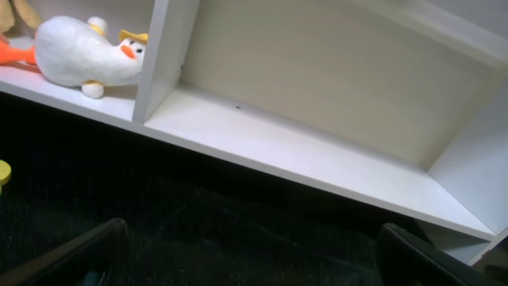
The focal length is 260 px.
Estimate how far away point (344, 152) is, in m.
0.461
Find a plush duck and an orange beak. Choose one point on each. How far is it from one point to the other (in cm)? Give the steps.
Plush duck: pixel (76, 58), depth ≈ 29.1 cm
Orange beak: pixel (125, 48), depth ≈ 30.8 cm
Offset across the image ≈ 5.1 cm
Depth offset = 30.8 − 29.1 = 1.7 cm
Straight-line distance = √(offset across the image² + depth offset²) = √(5.1² + 1.7²) = 5.4 cm
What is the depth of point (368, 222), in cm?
46.0
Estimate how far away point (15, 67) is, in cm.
31.0
